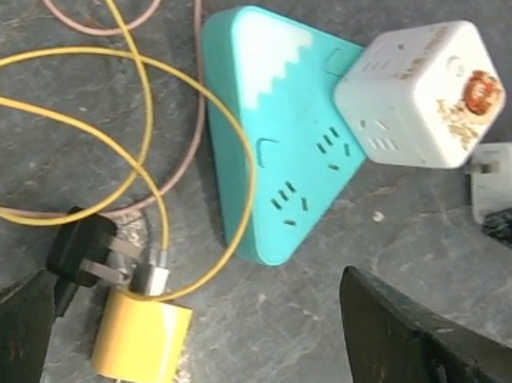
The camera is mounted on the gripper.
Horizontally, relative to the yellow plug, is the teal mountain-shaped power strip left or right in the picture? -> Right.
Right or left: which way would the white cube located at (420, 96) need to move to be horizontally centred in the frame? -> Left.
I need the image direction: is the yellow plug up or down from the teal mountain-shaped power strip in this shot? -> Down.
